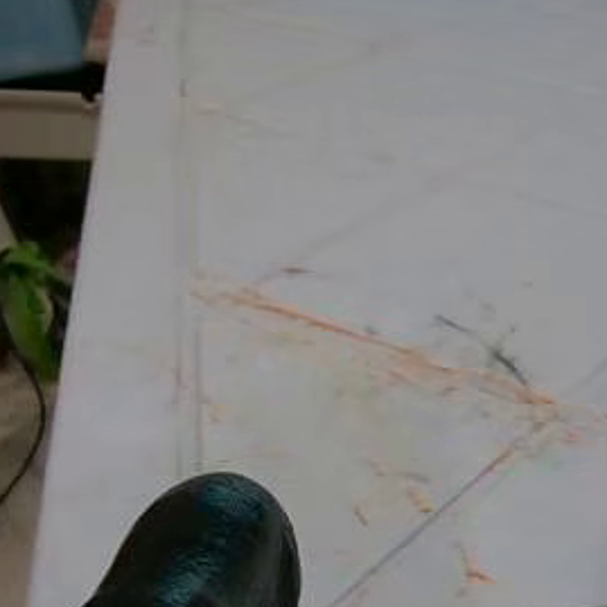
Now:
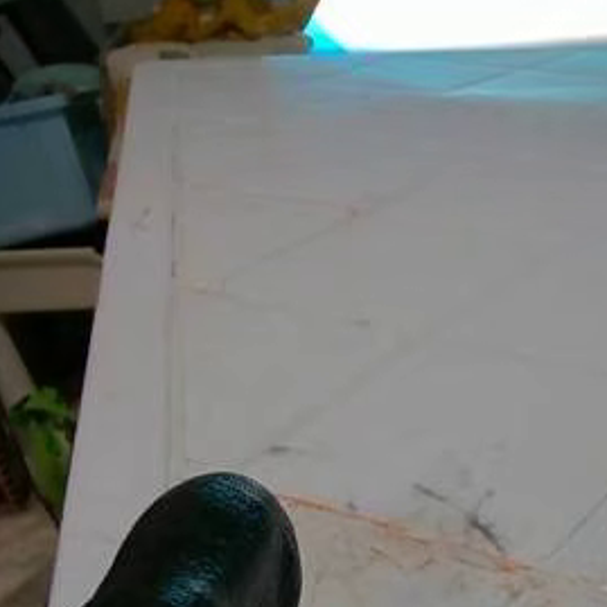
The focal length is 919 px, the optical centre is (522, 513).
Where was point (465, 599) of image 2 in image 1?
[487, 426]
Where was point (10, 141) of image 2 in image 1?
out of view
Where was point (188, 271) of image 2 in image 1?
[197, 93]
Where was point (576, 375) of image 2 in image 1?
[603, 224]
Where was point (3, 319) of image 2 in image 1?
out of view
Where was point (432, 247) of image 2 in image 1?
[454, 89]
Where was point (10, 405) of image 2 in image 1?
out of view
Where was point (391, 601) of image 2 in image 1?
[410, 423]
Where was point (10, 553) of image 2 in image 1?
out of view
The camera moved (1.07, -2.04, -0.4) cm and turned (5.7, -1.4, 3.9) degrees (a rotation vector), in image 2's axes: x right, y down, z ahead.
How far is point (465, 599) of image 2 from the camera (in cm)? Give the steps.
Same point in image 1: (487, 426)
Lens distortion: small
Corrected for the turn = (487, 426) rotated by (-5.7, 1.4, -3.9) degrees = (507, 519)
Shift in y = 519 - 599 = -80 px
Pixels from centre = 519 - 513 = 6 px
Depth = (focal length * move down - pixels from centre * move ahead) / shift = (919 * (-2.04) - 6 * (-0.4)) / (-80) = (-1874.76 - (-2.4)) / (-80) = -1872.36 / (-80) = 23.4 cm
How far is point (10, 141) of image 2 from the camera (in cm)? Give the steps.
Same point in image 1: out of view, so can't triangulate
Estimated depth: about 105.3 cm
